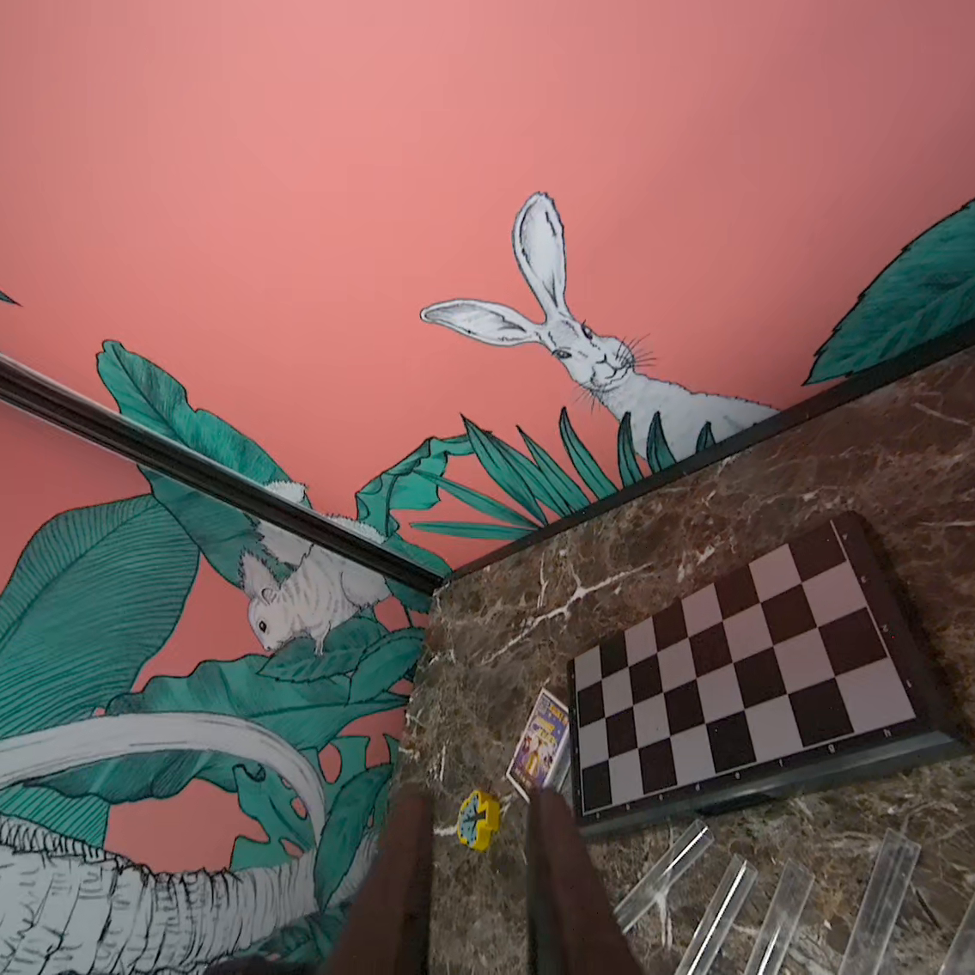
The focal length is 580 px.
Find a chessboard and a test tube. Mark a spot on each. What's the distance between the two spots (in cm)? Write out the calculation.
Chessboard: pixel (762, 693), depth ~ 38.7 cm
Test tube: pixel (739, 880), depth ~ 37.6 cm
Gap across the image ~ 11.2 cm
Depth gap = 38.7 - 37.6 = 1.1 cm
Distance = sqrt(gap across the image**2 + depth gap**2) = sqrt(11.2**2 + 1.1**2) = 11.3 cm
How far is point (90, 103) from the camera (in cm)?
45.1
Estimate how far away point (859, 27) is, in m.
0.32
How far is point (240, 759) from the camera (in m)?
0.75
